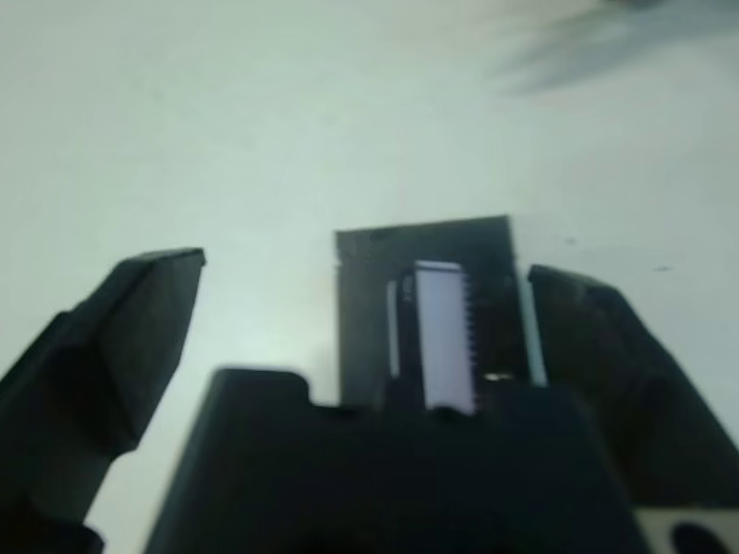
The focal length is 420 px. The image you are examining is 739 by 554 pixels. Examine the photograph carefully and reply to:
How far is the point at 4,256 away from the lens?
0.219m

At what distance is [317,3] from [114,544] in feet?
0.922

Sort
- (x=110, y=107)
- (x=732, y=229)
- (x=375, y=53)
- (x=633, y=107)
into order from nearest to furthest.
1. (x=732, y=229)
2. (x=633, y=107)
3. (x=375, y=53)
4. (x=110, y=107)

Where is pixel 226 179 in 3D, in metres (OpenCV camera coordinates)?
(-0.070, -0.048, 0.208)

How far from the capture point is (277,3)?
25.5cm

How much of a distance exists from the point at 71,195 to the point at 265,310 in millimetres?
141

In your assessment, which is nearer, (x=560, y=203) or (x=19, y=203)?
(x=560, y=203)

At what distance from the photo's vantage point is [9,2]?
33.7 cm

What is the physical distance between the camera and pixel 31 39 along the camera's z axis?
11.93 inches

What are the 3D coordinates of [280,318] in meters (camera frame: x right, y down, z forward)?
(-0.037, 0.017, 0.171)

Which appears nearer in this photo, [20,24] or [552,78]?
[552,78]

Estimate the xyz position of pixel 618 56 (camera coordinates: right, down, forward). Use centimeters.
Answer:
(10.9, -9.7, 18.9)

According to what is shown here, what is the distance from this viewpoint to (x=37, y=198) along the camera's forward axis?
0.232 metres

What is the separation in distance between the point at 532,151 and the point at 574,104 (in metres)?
0.029

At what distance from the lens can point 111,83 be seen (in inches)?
10.19

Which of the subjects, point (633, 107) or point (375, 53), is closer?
point (633, 107)

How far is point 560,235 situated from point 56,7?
38.8cm

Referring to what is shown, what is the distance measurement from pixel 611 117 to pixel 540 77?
0.120ft

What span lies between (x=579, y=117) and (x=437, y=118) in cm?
6.0

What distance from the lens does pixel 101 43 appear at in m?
0.279

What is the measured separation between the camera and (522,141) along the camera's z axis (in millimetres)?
182

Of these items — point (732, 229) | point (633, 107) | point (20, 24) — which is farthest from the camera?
point (20, 24)

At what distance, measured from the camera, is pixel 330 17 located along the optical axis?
240 mm
